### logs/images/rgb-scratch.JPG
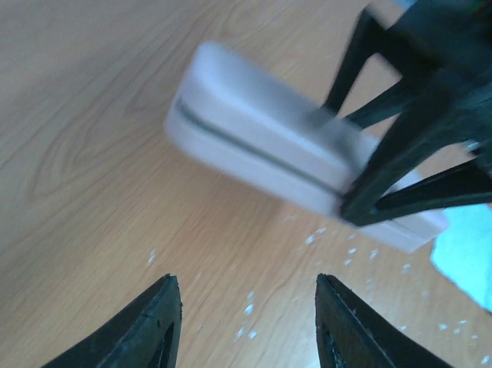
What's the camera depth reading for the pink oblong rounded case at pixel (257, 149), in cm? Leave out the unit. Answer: 12.7
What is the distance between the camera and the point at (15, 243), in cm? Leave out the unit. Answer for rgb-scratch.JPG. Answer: 18.4
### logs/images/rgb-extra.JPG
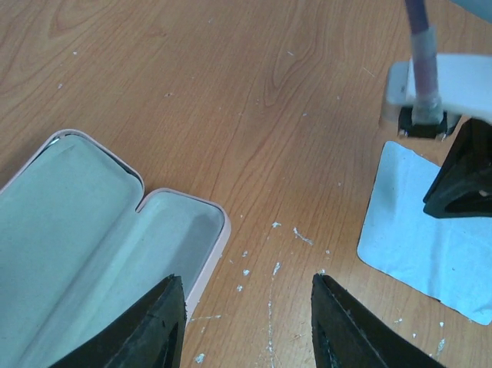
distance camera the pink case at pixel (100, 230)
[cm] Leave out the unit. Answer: 20.0
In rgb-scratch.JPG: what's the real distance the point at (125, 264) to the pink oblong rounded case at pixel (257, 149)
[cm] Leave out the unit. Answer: 13.3
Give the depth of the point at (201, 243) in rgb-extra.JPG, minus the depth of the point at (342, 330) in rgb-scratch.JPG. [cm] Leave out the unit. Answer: 12.0
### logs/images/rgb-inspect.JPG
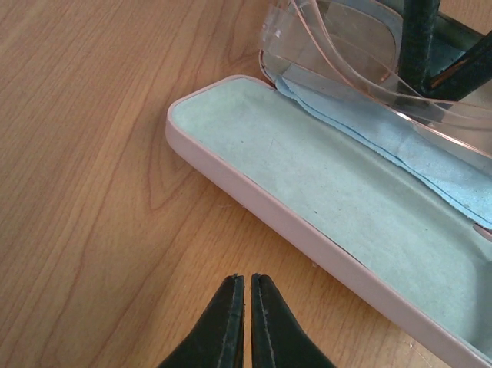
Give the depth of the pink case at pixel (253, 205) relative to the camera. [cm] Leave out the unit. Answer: 12.1
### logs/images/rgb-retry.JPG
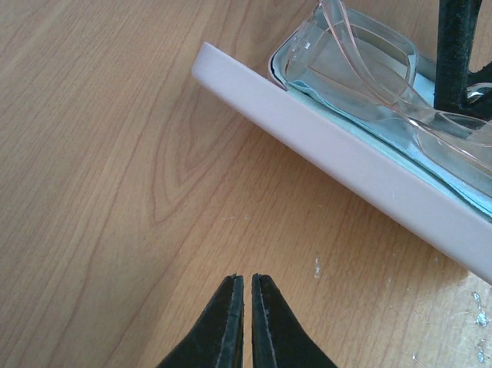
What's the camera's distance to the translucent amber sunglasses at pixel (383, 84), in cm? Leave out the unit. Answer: 17.8
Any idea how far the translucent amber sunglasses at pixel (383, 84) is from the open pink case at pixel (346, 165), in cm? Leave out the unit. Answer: 9.1
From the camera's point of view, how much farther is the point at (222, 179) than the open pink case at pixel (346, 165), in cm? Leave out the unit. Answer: 5.0
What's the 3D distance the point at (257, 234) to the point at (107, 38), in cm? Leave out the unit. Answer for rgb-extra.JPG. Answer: 21.9
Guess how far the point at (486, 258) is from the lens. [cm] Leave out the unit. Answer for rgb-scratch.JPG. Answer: 33.4
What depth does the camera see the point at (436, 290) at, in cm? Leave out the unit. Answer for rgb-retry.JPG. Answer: 14.7
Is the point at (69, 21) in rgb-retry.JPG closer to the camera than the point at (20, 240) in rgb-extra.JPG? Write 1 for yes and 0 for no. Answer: 0
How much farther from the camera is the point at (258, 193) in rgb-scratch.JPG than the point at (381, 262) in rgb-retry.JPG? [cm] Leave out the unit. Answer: 11.0
